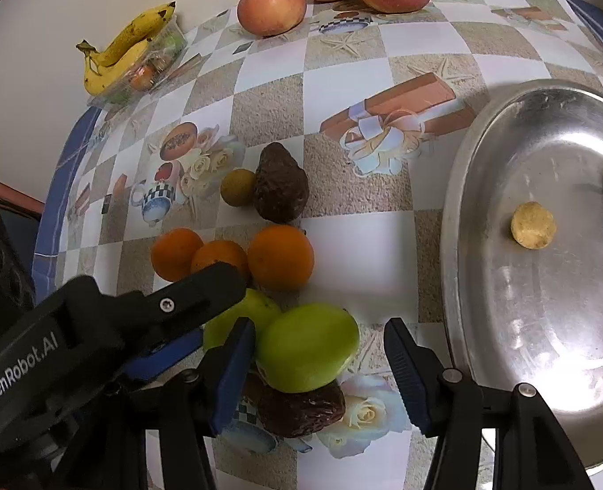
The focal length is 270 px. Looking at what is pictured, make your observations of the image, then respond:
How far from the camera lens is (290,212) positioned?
14.7 centimetres

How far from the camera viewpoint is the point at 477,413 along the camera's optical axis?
0.167ft

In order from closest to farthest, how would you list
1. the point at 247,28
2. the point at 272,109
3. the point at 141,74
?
the point at 272,109 < the point at 247,28 < the point at 141,74

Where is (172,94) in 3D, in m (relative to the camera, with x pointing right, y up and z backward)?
(-0.155, 0.179, -0.261)

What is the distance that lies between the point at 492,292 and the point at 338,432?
11.2cm

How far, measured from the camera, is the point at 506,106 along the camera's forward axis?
0.099 m

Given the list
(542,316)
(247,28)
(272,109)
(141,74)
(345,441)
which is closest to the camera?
(542,316)

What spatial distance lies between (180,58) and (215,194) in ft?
0.931

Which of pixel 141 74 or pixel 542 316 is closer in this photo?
pixel 542 316

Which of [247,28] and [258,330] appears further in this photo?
[247,28]

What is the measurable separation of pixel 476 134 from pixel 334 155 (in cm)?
8.7

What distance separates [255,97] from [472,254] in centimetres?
19.4

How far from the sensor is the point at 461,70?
5.34 inches

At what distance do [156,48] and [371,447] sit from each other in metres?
0.475

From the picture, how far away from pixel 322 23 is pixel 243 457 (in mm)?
375

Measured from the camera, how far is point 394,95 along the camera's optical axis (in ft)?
0.500

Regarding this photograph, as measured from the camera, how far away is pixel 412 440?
0.109m

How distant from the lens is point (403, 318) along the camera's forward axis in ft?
0.422

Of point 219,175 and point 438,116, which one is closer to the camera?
point 438,116

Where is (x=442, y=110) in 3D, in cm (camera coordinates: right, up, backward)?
(8.7, 8.5, -13.9)

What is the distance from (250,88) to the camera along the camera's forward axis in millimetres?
204

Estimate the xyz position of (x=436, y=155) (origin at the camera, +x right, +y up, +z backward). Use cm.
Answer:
(7.8, 5.3, -13.9)

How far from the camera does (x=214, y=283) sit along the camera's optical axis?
103mm
